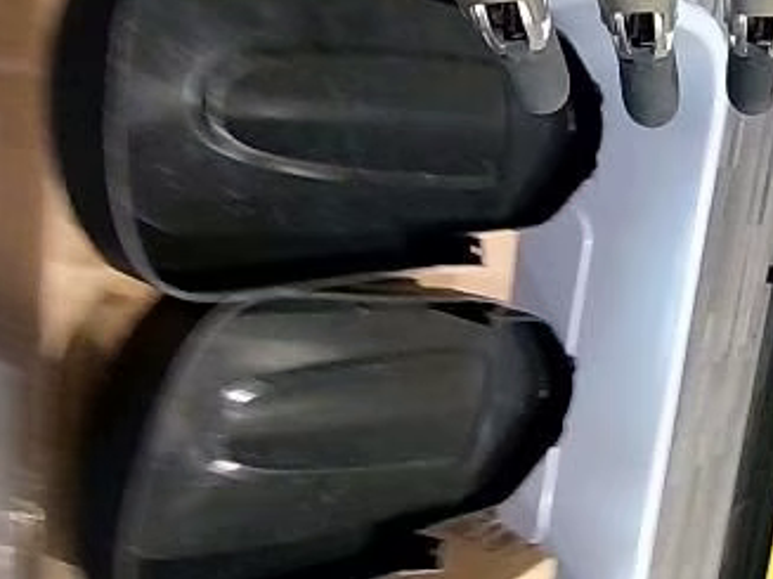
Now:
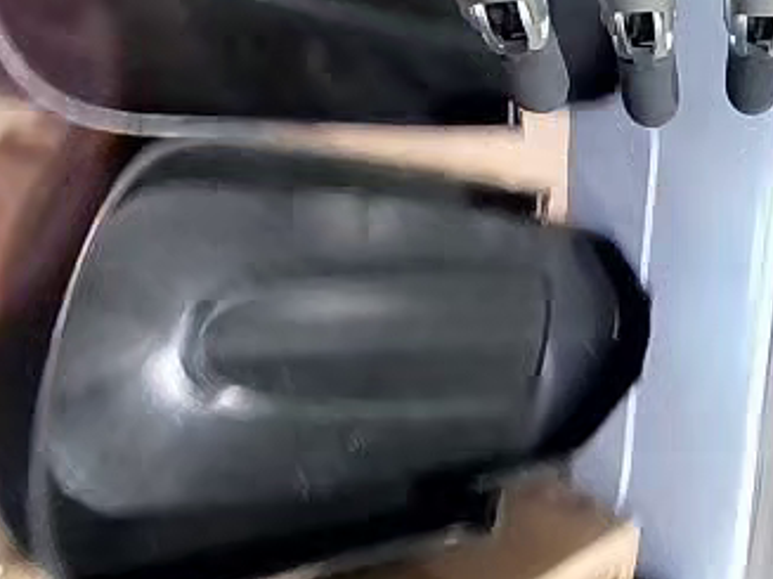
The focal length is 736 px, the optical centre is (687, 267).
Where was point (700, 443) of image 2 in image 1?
[608, 487]
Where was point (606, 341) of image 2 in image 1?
[535, 404]
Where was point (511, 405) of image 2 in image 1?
[453, 462]
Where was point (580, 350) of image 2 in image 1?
[512, 414]
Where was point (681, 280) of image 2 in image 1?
[601, 352]
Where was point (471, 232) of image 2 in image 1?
[431, 328]
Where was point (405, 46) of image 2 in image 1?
[390, 191]
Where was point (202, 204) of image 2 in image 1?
[230, 326]
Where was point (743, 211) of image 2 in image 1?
[654, 301]
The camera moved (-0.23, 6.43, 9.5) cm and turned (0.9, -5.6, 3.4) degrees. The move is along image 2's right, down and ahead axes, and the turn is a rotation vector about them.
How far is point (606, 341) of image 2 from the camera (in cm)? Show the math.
Match in image 1: (535, 404)
Lens distortion: small
With the camera's turn undone = (535, 404) rotated by (-0.9, 5.6, -3.4) degrees = (617, 420)
Parallax in y = 420 − 341 = 79 px
Pixels from centre = 420 − 267 = 153 px
Depth = (focal length × move down − pixels from centre × move ahead) / parallax = (736 × 6.43 − 153 × 9.5) / 79 = (4732.48 − 1453.5) / 79 = 3278.98 / 79 = 41.5 cm
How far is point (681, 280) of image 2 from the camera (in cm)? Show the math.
Match in image 1: (601, 352)
Lens distortion: small
With the camera's turn undone = (601, 352) rotated by (-0.9, 5.6, -3.4) degrees = (679, 366)
Parallax in y = 366 − 280 = 86 px
Pixels from centre = 366 − 267 = 99 px
Depth = (focal length × move down − pixels from centre × move ahead) / parallax = (736 × 6.43 − 99 × 9.5) / 86 = (4732.48 − 940.5) / 86 = 3791.98 / 86 = 44.1 cm
